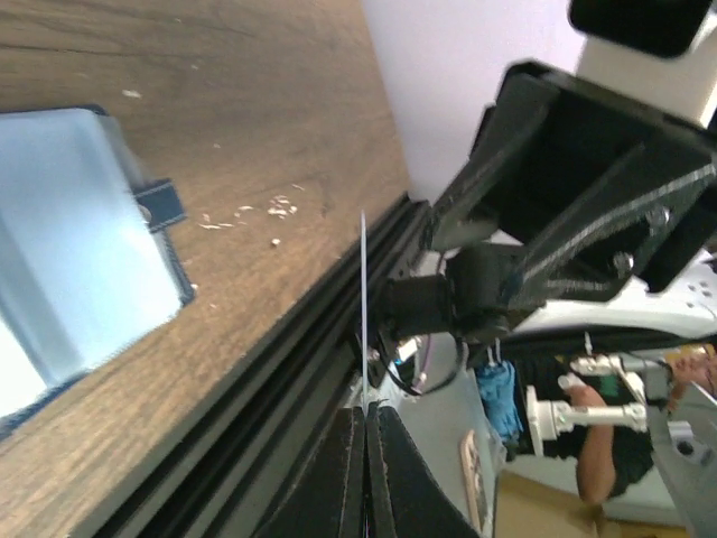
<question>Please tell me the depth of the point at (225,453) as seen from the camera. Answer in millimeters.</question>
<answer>Estimated at 242 mm.</answer>
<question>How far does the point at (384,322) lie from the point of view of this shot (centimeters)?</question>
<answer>44.5 cm.</answer>
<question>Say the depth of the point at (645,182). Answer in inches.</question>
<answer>Looks like 5.3 in.</answer>
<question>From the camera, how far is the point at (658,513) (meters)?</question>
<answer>It's 2.804 m away.</answer>
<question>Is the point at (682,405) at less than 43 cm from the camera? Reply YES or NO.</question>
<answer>NO</answer>
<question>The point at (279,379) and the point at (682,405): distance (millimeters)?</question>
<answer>Just about 844 mm.</answer>
